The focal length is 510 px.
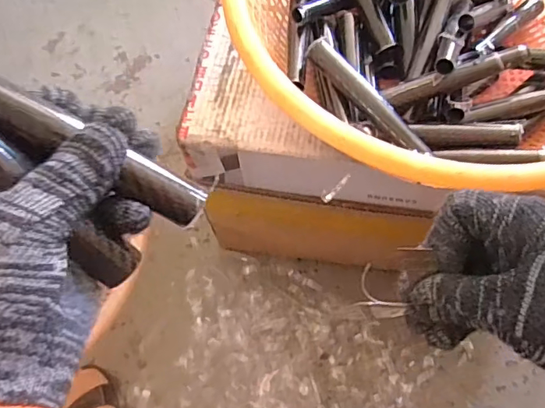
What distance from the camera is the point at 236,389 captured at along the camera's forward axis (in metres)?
0.648

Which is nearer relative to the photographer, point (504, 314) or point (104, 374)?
point (504, 314)

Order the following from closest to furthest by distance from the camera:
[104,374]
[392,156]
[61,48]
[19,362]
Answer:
[19,362]
[392,156]
[104,374]
[61,48]

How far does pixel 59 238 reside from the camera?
0.730 ft

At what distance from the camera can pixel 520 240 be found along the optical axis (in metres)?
0.231

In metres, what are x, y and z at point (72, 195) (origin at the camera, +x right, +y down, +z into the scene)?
(-0.081, -0.004, 0.228)

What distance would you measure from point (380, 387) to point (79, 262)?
51.1 centimetres

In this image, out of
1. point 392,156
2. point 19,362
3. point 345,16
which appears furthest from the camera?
point 345,16

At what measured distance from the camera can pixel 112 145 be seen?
0.774 feet

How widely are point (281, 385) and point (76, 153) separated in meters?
0.480

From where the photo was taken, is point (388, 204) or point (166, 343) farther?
point (166, 343)

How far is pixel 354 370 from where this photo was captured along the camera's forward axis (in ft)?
2.204

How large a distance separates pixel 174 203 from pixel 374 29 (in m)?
0.323

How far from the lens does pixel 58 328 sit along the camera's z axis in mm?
227

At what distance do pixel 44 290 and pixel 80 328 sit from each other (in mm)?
38

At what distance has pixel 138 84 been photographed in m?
0.902

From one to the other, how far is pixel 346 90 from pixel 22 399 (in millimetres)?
326

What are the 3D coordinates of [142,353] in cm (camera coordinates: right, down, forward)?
(-16.7, 19.7, 72.3)

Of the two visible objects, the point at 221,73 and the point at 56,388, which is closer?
the point at 56,388

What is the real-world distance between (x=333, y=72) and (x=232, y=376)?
40.3 cm

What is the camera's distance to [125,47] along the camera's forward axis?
0.936m

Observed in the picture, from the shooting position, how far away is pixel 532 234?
0.227m

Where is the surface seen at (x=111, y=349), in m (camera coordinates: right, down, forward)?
(-0.210, 0.195, 0.737)
